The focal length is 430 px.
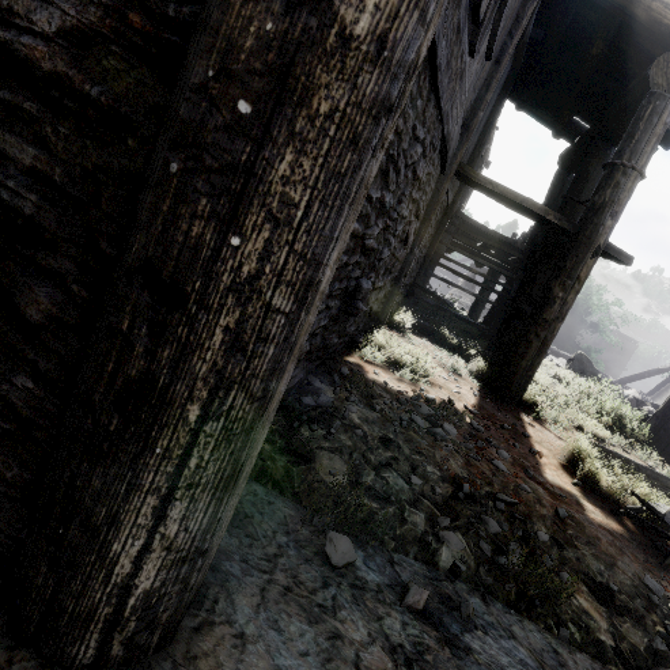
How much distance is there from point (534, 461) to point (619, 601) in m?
1.52

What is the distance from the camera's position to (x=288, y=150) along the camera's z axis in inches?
38.5

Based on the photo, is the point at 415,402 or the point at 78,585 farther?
the point at 415,402

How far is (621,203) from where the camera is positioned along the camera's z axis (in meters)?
5.35

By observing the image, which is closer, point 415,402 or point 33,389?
point 33,389

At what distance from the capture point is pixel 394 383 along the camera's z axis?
4.44 meters

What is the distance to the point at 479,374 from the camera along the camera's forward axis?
6.45 meters

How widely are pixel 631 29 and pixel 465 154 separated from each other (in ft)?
8.60

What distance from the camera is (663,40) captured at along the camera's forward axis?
16.9ft

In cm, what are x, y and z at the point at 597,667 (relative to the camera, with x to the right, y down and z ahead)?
(141, 179, 226)

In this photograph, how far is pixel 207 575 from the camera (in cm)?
173

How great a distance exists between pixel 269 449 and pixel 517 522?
1.83 metres

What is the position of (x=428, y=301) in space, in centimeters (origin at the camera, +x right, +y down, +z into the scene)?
(185, -66, 844)

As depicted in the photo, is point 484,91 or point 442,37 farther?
point 484,91

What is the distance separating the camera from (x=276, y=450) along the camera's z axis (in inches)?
106

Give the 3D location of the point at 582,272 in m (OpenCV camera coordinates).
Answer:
(3.22, -0.81, 5.52)

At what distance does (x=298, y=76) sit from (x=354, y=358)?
3.80m

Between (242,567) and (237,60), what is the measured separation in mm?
1834

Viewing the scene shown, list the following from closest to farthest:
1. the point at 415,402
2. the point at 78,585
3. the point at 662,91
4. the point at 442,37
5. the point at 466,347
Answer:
the point at 78,585 < the point at 442,37 < the point at 415,402 < the point at 662,91 < the point at 466,347

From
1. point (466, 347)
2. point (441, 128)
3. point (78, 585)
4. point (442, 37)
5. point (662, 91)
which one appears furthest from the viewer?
point (466, 347)

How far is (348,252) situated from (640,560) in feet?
10.4

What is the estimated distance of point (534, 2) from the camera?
17.3ft

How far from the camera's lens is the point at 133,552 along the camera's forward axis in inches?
45.7
